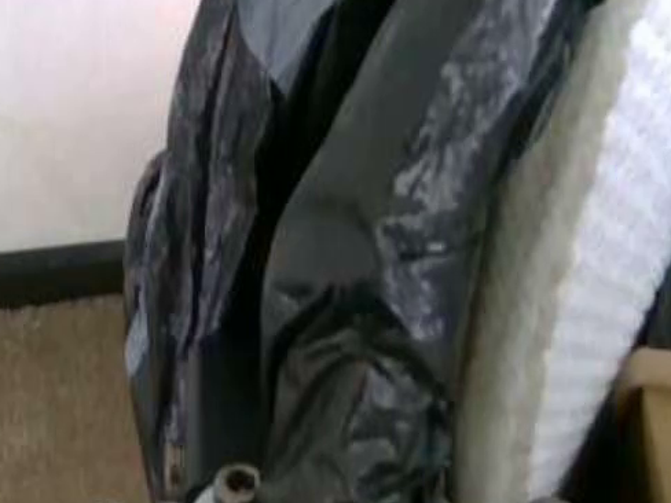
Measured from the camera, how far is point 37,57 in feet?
1.075

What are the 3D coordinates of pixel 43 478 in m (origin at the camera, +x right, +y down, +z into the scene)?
(-0.195, 0.114, 0.415)

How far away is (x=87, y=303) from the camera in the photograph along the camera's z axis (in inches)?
18.66

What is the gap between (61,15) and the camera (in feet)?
1.071

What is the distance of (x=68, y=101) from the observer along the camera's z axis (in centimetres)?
35.0

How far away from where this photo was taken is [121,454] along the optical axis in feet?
1.457

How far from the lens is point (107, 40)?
1.139 ft

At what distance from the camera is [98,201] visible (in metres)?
0.418

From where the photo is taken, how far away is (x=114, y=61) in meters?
0.355

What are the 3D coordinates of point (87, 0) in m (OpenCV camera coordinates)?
(-0.127, -0.097, 0.333)

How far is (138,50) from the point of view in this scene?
36.0cm
